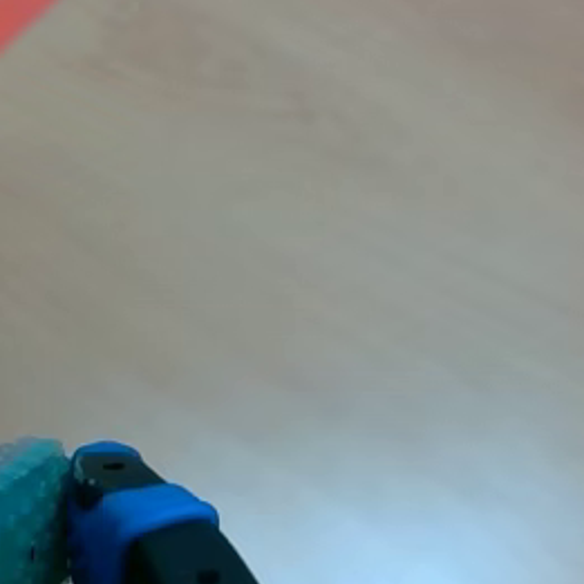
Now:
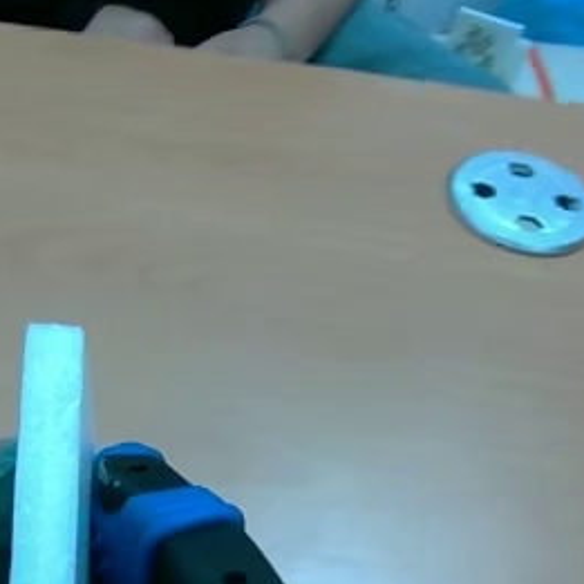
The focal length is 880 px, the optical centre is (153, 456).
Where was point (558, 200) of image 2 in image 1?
out of view
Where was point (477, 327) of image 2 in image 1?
out of view
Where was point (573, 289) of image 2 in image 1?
out of view
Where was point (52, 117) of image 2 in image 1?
out of view
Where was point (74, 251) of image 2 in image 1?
out of view
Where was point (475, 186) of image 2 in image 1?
out of view
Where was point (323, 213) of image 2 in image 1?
out of view
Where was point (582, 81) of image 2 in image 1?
out of view
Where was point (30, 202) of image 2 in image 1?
out of view
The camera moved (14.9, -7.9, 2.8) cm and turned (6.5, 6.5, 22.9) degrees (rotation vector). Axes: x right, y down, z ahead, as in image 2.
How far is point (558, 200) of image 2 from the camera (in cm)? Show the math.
Match in image 1: out of view, so can't triangulate
Depth by eye: about 44.4 cm
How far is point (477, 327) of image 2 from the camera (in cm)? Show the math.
Match in image 1: out of view, so can't triangulate
Depth by eye: about 39.7 cm
